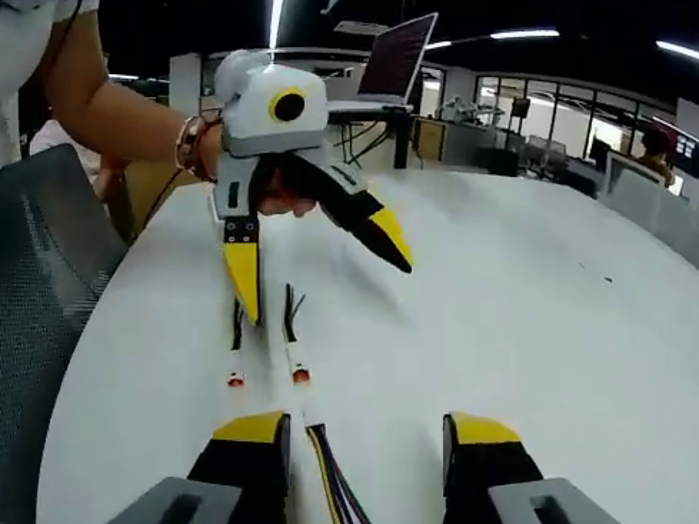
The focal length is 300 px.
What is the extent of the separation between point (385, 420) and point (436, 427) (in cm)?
2.9

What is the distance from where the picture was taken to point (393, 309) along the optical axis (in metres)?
0.233

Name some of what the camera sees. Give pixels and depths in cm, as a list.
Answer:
- laptop (396,63): 60.1 cm

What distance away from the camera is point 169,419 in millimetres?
134

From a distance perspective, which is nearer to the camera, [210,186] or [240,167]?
[240,167]

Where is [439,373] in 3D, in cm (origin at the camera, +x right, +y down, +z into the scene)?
(5.7, 7.1, 17.7)

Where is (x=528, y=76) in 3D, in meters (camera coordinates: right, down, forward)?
(3.183, -3.475, 4.024)

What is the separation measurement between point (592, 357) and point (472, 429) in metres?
0.183

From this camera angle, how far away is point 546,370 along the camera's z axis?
17.4 centimetres

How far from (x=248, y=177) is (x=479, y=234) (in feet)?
0.979

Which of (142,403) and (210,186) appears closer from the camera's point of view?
(142,403)

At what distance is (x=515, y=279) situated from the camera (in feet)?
0.919

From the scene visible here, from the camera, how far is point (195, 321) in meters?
0.208

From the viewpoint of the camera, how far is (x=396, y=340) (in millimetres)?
203

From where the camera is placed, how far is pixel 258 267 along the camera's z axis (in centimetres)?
18.8

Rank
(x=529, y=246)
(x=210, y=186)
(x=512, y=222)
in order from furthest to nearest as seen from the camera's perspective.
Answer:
(x=210, y=186) → (x=512, y=222) → (x=529, y=246)

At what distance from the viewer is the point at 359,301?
239 millimetres

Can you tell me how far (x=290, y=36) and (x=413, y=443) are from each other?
5.832 m
